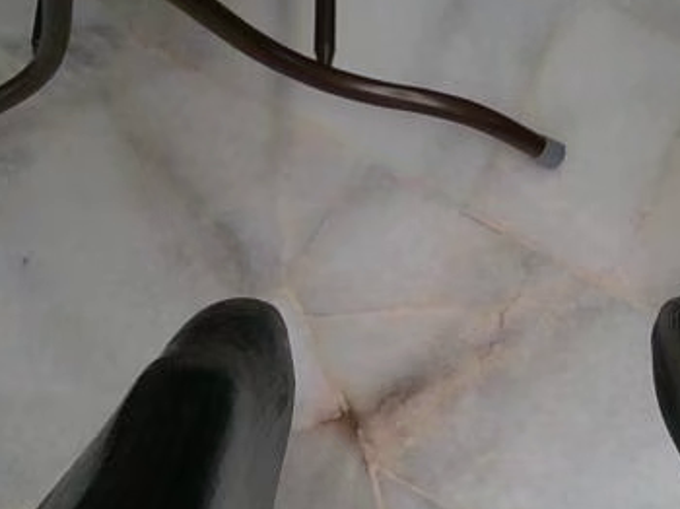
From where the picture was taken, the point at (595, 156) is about 73 centimeters away.
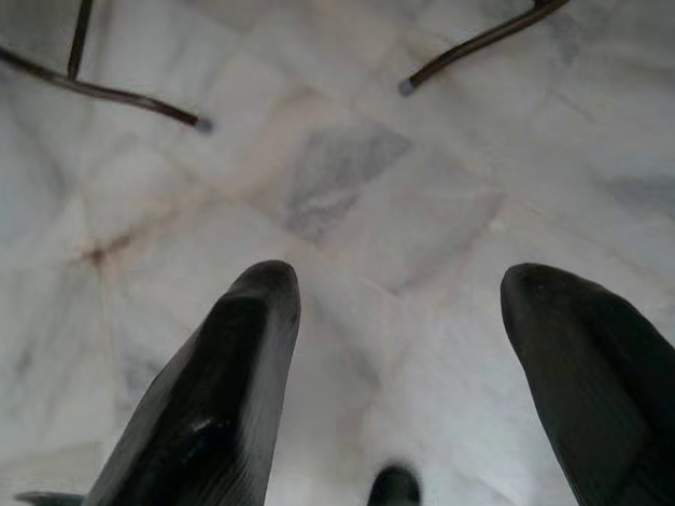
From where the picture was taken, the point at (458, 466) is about 60 centimeters away.
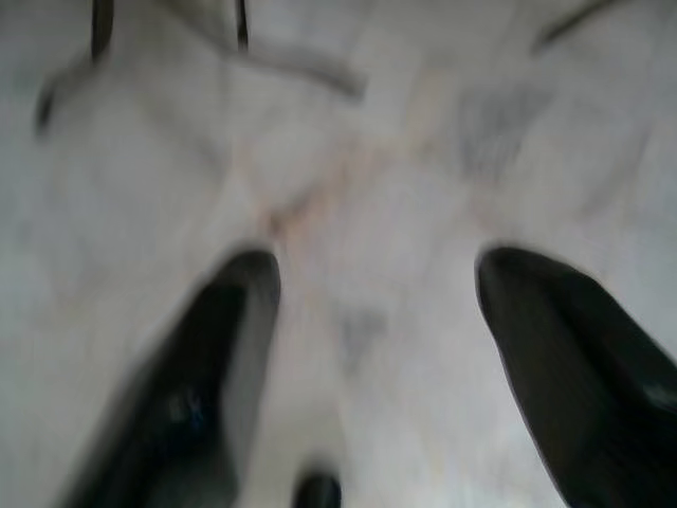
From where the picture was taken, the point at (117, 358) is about 77 centimeters away.
